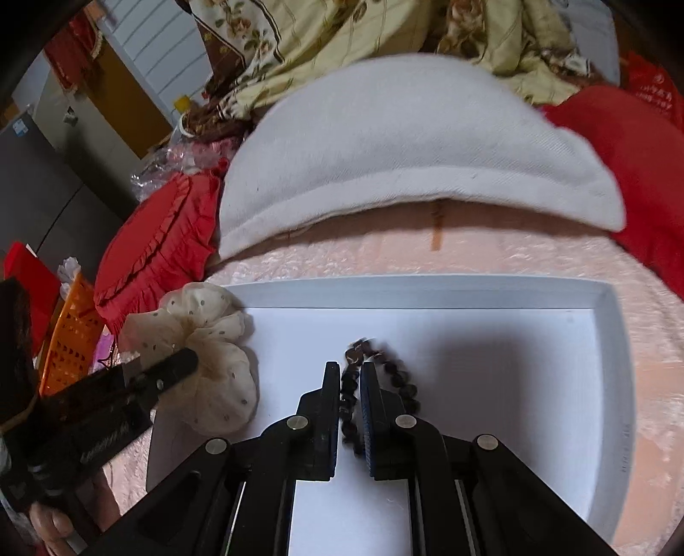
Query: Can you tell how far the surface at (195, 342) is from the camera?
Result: Approximately 18 cm.
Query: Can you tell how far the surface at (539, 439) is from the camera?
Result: Approximately 11 cm.
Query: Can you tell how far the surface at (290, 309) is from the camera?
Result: Approximately 21 cm.
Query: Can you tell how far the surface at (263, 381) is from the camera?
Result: Approximately 19 cm.
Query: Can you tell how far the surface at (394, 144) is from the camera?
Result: Approximately 16 cm.
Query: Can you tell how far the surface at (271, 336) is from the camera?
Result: Approximately 21 cm.
